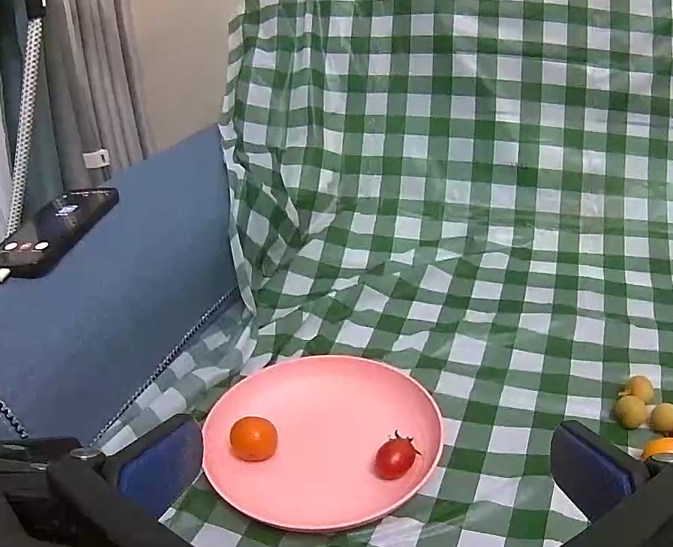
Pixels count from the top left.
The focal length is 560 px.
The estimated depth of the blue cushion at pixel (84, 299) from the camera is 17in.
Measured in 3D, the distance from the red cherry tomato at pixel (395, 458) to the small orange fruit at pixel (254, 438) is 4in.
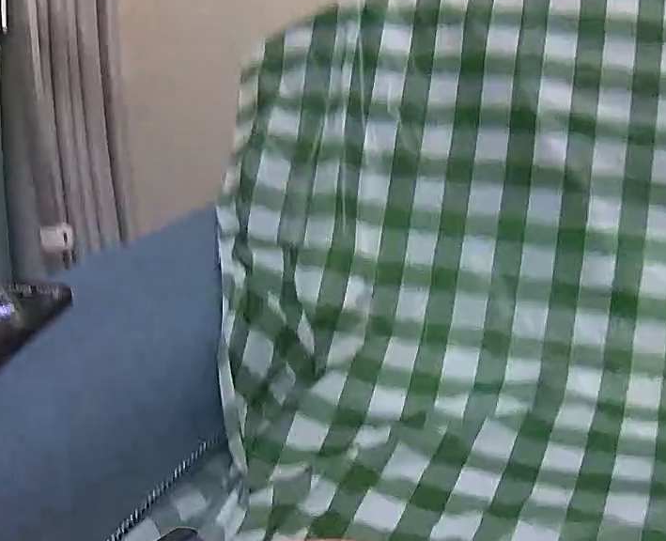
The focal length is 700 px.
The estimated depth of the spot at pixel (595, 492) from the camera is 20in.
Measured in 3D, the distance from the spot at pixel (595, 492) to the spot at pixel (606, 477) is 1in.
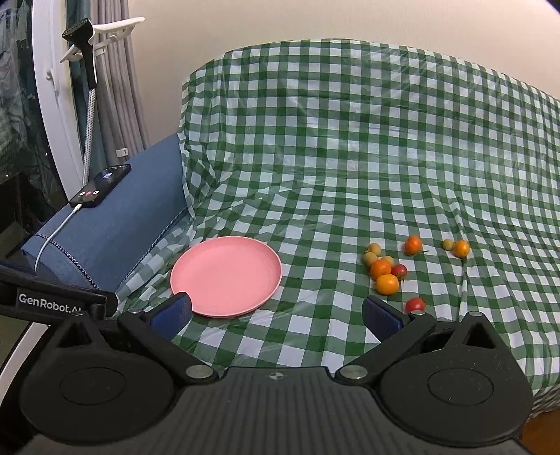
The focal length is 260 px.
The estimated depth of the blue cushioned armrest at pixel (116, 228) from the camera is 16in.
Measured in 3D, the distance from the green-and-white checked cloth at pixel (350, 147) to the spot at pixel (320, 313) is 20in.
